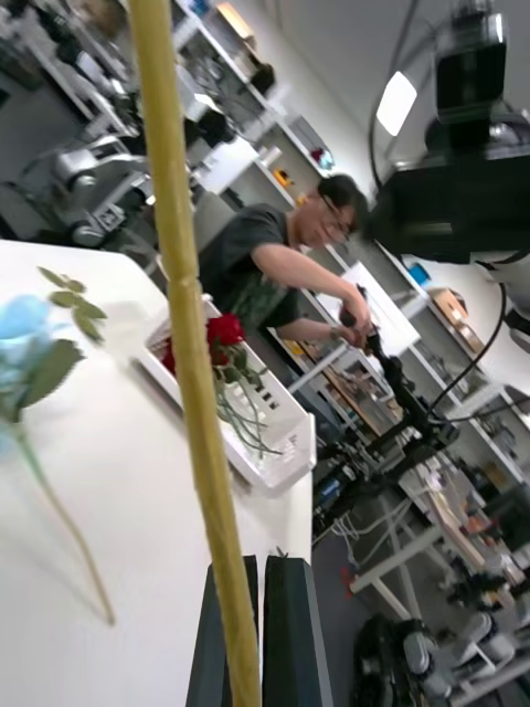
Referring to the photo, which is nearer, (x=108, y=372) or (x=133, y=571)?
(x=133, y=571)

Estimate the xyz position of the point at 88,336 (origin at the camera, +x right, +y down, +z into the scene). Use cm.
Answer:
(-26.4, -2.6, 65.8)

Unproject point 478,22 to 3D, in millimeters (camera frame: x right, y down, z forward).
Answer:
(129, -199, 257)

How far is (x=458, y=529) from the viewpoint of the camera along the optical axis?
105.51 inches

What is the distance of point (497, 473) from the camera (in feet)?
17.025

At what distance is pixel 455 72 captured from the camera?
0.871ft

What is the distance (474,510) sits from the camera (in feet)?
10.567

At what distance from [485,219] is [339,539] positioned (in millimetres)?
3044

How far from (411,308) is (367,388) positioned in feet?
8.103

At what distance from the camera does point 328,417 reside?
16.070 feet

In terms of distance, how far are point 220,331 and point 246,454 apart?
23.8cm

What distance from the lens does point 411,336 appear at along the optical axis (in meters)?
3.164

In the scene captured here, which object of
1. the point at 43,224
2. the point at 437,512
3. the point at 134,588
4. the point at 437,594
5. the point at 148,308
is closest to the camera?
the point at 134,588

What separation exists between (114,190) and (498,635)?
2.733 m

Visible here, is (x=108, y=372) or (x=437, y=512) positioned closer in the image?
(x=108, y=372)

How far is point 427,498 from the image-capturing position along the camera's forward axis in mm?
2945

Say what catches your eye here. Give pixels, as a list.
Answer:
- stem [188, 333]

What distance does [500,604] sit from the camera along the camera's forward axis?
2.066 meters
